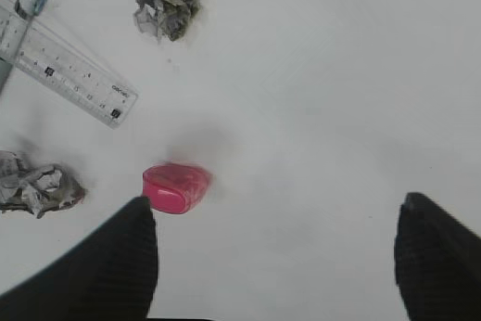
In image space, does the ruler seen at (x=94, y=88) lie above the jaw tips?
Yes.
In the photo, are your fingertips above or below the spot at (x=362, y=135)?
The fingertips appear below the spot at (x=362, y=135) in the photo.
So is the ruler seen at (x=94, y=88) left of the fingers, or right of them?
Left for the ruler.
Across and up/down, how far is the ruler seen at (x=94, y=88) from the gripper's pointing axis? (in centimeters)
Shift 11.7 cm left and 4.0 cm down.
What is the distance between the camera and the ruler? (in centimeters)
Approximately 30.8 cm.
